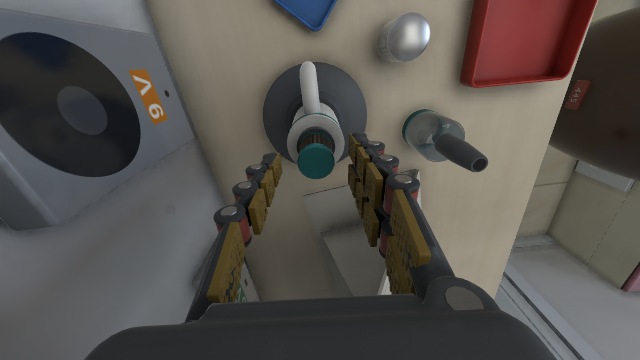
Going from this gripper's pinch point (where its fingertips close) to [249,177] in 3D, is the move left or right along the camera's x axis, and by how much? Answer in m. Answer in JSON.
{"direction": "left", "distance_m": 0.044}

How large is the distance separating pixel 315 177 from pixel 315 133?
0.045m

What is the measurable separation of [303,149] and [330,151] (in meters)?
0.021

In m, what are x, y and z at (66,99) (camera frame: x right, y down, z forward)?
(-0.157, -0.050, 0.140)

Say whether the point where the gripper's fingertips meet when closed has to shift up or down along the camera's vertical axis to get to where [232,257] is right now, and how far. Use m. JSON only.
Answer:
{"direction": "down", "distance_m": 0.037}

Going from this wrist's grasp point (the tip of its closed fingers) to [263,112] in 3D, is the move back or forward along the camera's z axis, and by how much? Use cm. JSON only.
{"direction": "forward", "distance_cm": 13.7}

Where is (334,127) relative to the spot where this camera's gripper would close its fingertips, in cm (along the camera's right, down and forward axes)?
(1.7, -4.3, 4.5)

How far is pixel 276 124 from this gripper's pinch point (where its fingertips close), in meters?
0.166

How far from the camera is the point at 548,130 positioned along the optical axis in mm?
339

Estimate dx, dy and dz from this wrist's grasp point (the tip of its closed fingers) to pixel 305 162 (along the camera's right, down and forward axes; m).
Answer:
(-0.008, -0.008, 0.011)

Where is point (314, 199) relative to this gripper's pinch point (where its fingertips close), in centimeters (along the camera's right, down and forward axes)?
(-0.6, 3.9, 21.3)

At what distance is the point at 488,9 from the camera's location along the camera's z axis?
0.871 feet

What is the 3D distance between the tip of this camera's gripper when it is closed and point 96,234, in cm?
17.5

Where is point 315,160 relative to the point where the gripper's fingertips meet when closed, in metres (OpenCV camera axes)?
(0.000, -0.009, 0.010)

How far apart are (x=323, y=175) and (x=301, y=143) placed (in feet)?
0.132

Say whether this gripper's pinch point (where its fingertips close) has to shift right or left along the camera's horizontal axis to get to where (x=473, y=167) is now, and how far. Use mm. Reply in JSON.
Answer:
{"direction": "right", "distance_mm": 151}

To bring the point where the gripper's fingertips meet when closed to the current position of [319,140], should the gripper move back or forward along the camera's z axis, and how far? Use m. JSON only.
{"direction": "forward", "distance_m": 0.021}

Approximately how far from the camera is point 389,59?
0.880 ft

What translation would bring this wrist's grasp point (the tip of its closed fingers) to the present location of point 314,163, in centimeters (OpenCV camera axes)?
(-0.1, -0.7, 1.1)

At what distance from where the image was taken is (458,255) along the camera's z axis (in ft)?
1.492
